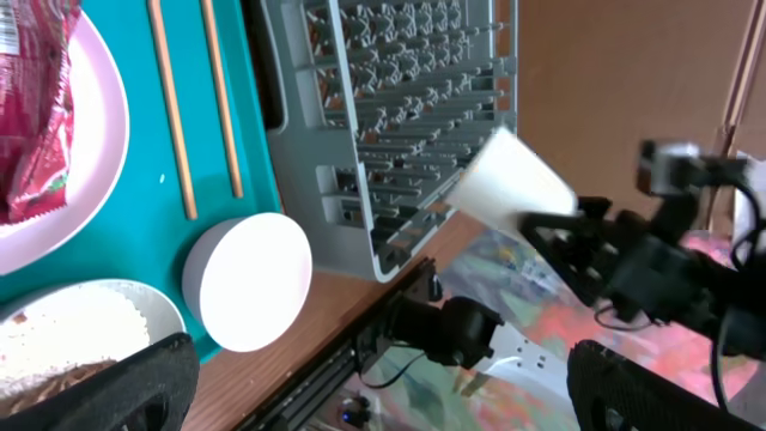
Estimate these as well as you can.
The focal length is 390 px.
the plate near column 30, row 238 depth from viewpoint = 23 cm
